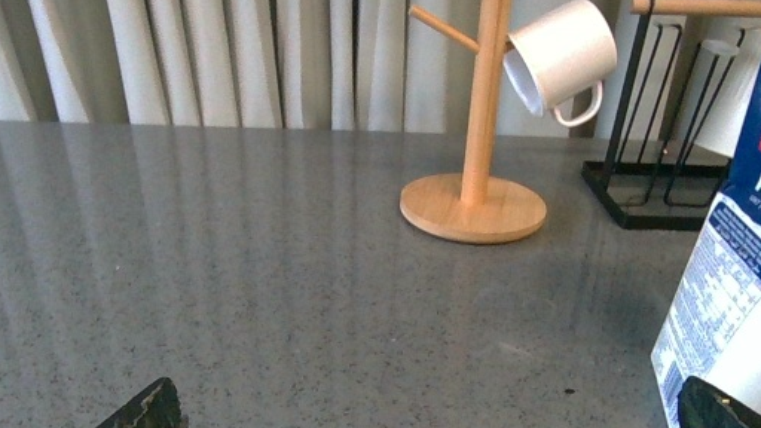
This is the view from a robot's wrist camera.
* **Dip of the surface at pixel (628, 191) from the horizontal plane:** 2°
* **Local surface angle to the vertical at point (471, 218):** 89°
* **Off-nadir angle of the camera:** 66°
